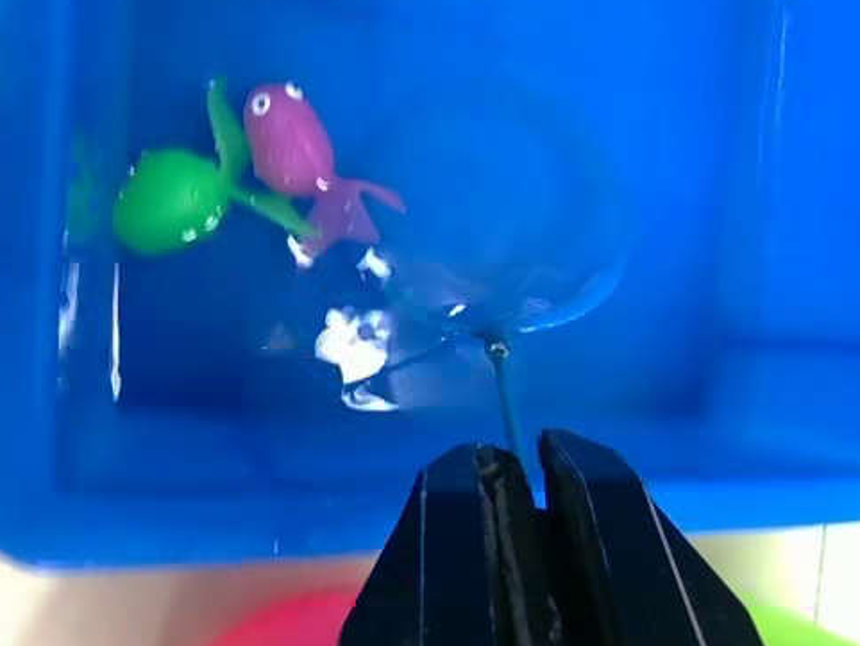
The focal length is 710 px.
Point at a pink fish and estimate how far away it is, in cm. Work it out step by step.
Location: (294, 156)
Edge pixels: (246, 110), (370, 244)
Span in the image = sqrt((370 - 246)^2 + (244 - 110)^2) = 183 px
Actual span ≈ 4.1 cm
Distance from the camera = focal length * actual span / span in the image = 710 * 4.1 / 183 = 15.9 cm
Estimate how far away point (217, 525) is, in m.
0.110
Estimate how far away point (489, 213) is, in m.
0.190
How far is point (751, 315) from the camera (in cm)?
21.8
